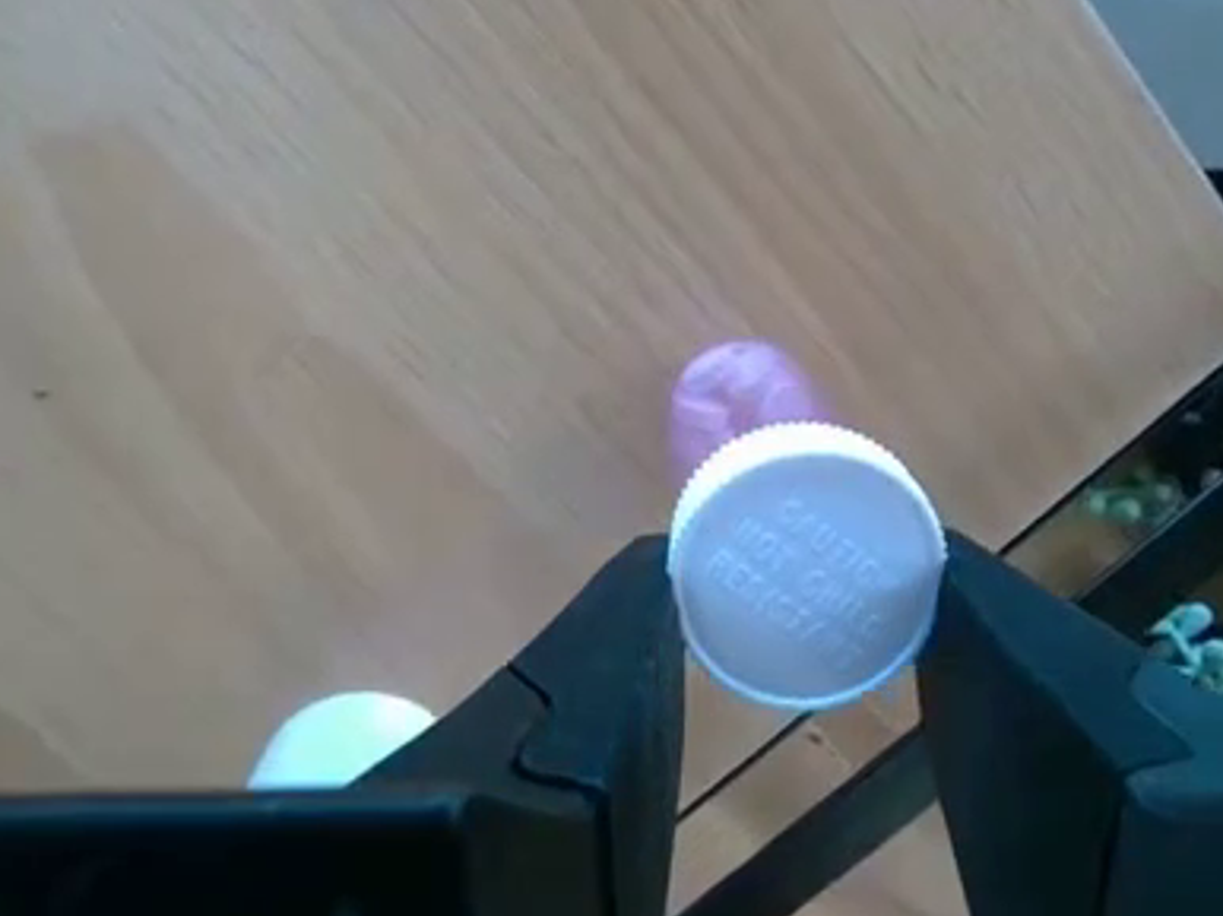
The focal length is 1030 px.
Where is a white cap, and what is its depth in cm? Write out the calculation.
Position in the image: (806, 537)
Opposite edges: (775, 706), (831, 426)
Apparent size = sqrt((831 - 775)**2 + (706 - 426)**2) = 286 px
Actual size ~ 2.7 cm
Depth = focal length * actual size / apparent size = 1030 * 2.7 / 286 = 9.7 cm
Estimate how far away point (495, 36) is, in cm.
14.3
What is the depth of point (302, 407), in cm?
15.2
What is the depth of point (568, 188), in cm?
14.9
